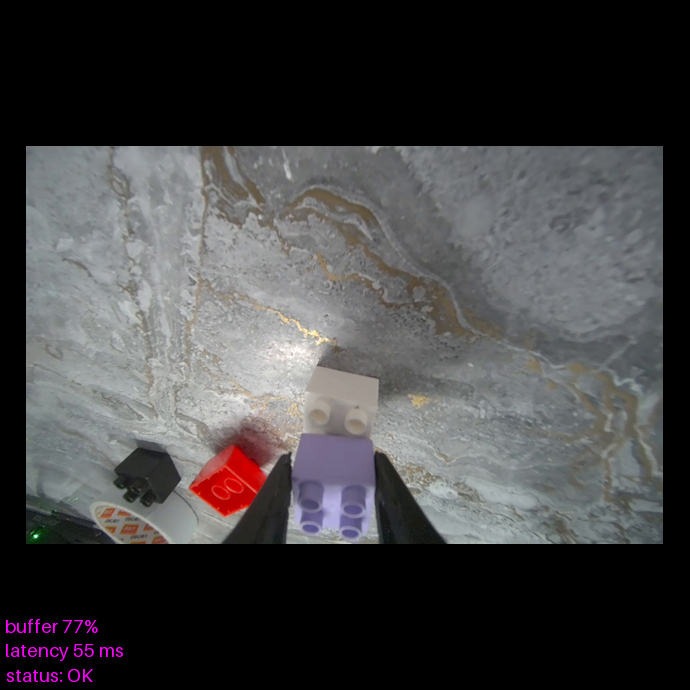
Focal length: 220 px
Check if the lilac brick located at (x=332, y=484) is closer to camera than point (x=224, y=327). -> Yes
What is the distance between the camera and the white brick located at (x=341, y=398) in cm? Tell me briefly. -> Approximately 9.5 centimeters.
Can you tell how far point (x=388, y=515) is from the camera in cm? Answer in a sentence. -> It's roughly 7.3 centimeters from the lens.
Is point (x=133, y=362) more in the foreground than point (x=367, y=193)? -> No
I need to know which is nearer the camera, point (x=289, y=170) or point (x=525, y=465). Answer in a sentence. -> It looks like point (x=289, y=170) is nearer.
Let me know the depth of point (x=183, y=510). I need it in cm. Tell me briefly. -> 20.4 centimeters.
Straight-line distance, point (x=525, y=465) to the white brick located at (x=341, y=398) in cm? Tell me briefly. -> Somewhere around 10.2 centimeters.
